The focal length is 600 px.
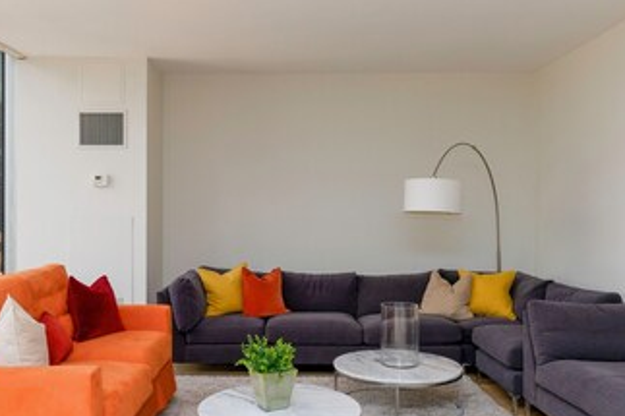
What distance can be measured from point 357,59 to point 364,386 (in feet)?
9.16

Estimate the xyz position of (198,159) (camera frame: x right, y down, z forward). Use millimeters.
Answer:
(-1142, -476, 5849)

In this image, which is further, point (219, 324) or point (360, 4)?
point (219, 324)

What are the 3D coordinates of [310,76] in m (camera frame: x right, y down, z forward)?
(-0.04, -1.29, 5.94)

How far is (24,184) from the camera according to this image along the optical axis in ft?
16.7

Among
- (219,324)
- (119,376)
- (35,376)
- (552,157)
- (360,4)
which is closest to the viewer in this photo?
(35,376)

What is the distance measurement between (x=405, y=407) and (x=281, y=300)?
5.14 ft

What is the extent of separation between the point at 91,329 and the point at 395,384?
1964mm

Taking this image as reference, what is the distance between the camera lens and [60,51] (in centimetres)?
497

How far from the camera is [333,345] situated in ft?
15.8

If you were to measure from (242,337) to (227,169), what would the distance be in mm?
1825

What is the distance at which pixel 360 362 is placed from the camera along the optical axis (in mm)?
3922

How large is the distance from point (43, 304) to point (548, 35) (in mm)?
4206

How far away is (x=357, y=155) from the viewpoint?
598 cm

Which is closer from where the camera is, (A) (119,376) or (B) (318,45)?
(A) (119,376)

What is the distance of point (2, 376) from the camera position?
240cm

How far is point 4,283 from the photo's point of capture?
3.22 metres

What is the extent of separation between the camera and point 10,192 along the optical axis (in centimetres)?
512

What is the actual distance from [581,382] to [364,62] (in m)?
3.33

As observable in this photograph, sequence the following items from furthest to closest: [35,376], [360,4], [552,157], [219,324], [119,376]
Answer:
[552,157] > [219,324] > [360,4] > [119,376] > [35,376]

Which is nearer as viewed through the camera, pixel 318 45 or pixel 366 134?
pixel 318 45

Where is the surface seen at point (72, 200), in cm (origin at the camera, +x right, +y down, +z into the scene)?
(-213, -7, 513)

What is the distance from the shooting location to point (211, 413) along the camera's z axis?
9.49ft
